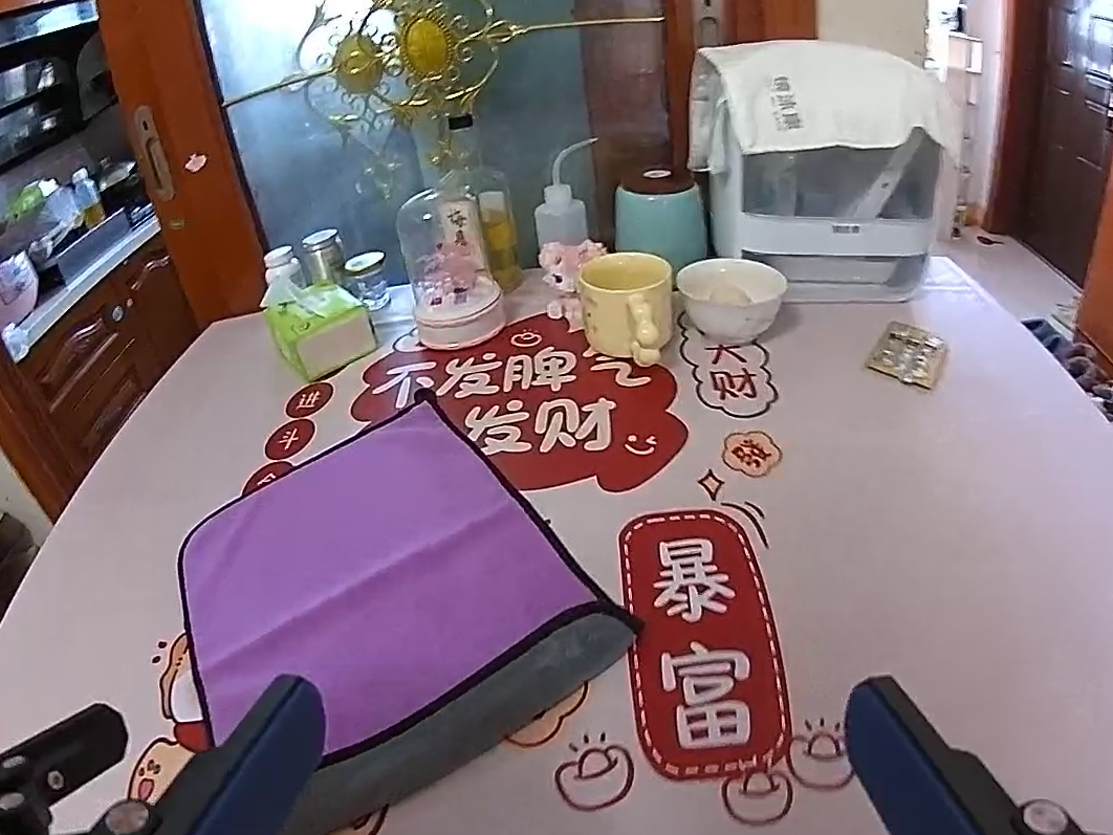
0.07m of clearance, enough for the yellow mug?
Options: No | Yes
No

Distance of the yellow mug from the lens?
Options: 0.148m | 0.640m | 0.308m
0.640m

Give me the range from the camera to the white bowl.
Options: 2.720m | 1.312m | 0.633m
0.633m

